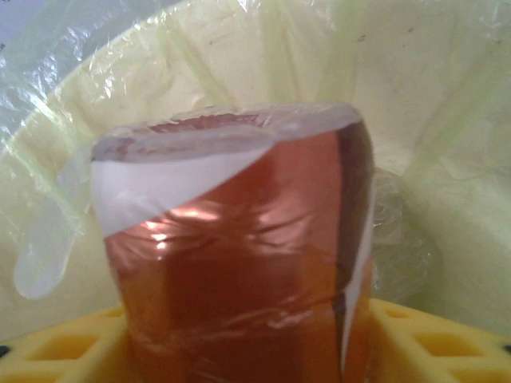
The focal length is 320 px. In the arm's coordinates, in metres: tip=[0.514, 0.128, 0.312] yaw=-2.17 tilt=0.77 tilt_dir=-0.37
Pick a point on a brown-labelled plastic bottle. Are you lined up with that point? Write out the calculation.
Brown-labelled plastic bottle: at (240, 272)
Going straight down, the gripper lands at: (257, 313)
Gap right in the picture ≈ 0.005 m, after correcting for the viewing angle (in raw pixels, the point is left of the landing spot)
Gap up in the picture ≈ 0.010 m
Picture right, in the arm's axes = (cos(yaw), sin(yaw)) = (cos(-2.17), sin(-2.17)) = (-0.564, -0.826)
Picture up, in the arm's axes = (-sin(yaw), cos(yaw)) = (0.826, -0.564)
Move = gap right · picture right + gap up · picture up = 0.005 · (-0.564, -0.826) + 0.010 · (0.826, -0.564) = (0.005, -0.010) m
Goal = tip + move = (0.514, 0.128) + (0.005, -0.010) = (0.519, 0.118) m
Distance to move = √(0.005² + (-0.010)²) = 0.011 m
Lined up (within 0.02 m)? 0.011 < 0.02, so yes
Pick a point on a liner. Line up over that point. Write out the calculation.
Liner: at (399, 96)
Going straight down, the gripper lands at: (257, 313)
Gap right in the picture ≈ 0.065 m
Gap up in the picture ≈ 0.105 m
Picture right, in the arm's axes = (cos(yaw), sin(yaw)) = (cos(-2.17), sin(-2.17)) = (-0.564, -0.826)
Picture up, in the arm's axes = (-sin(yaw), cos(yaw)) = (0.826, -0.564)
Move = gap right · picture right + gap up · picture up = 0.065 · (-0.564, -0.826) + 0.105 · (0.826, -0.564) = (0.050, -0.113) m
Goal = tip + move = (0.514, 0.128) + (0.050, -0.113) = (0.564, 0.015) m
Distance to move = √(0.050² + (-0.113)²) = 0.124 m
Lined up to begin with (within 0.02 m)? 0.124 ≥ 0.02, so no
